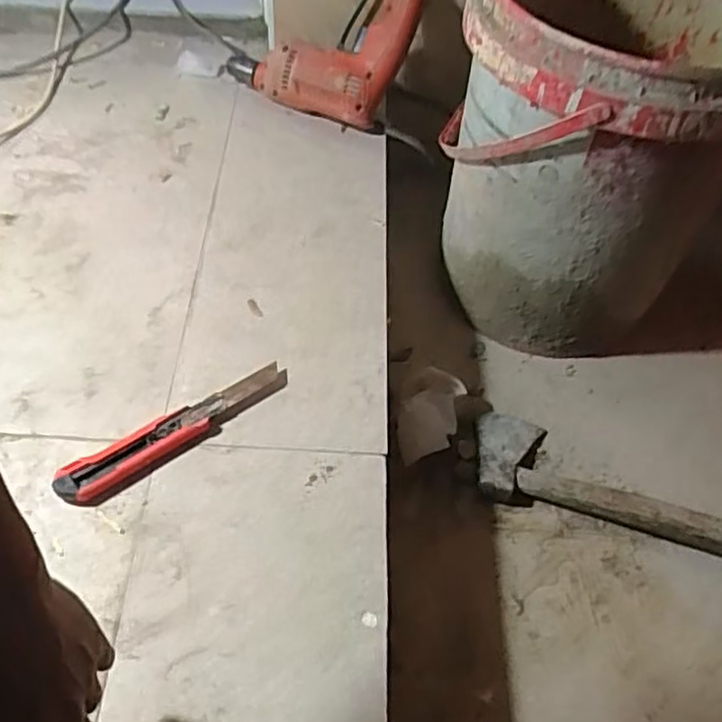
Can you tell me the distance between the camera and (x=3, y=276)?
2.305ft

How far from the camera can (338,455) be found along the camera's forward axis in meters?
0.585

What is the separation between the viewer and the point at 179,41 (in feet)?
3.310

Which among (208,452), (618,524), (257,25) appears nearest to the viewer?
(208,452)

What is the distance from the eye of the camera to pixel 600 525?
27.74 inches

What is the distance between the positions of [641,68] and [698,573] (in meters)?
0.475

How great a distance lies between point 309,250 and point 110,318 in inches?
8.73

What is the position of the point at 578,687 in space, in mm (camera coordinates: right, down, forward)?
(189, 286, 599)

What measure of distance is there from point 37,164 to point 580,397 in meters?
0.704

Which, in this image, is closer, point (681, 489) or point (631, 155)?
point (631, 155)

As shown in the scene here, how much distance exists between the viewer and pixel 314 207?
791 millimetres

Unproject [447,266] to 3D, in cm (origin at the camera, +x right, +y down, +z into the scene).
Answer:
(10.7, -11.7, 86.2)

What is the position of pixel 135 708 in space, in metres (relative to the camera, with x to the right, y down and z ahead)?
(-0.154, 0.236, 0.450)

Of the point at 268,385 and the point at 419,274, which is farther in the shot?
the point at 419,274

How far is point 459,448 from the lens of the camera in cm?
73.3

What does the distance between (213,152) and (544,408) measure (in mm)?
512

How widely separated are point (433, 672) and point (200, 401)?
313mm

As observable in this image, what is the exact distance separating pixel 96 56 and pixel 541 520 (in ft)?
2.838

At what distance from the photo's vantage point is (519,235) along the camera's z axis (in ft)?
2.377

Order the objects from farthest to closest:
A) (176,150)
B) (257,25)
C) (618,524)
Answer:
(257,25) > (176,150) > (618,524)

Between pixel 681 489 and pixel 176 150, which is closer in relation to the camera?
pixel 681 489

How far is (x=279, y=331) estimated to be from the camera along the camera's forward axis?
66.8cm

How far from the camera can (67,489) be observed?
537mm
